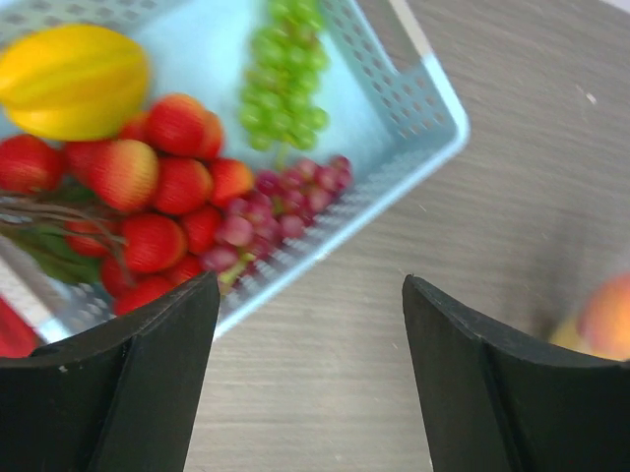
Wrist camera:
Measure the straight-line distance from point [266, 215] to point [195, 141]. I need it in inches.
That's roughly 2.6in.
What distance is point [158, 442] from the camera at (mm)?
94mm, roughly.
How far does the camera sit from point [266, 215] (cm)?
Roughly 26.7cm.
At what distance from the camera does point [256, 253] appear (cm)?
26.8cm from the camera.
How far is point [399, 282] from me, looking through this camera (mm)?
362mm from the camera.
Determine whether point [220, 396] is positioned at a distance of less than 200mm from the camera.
No
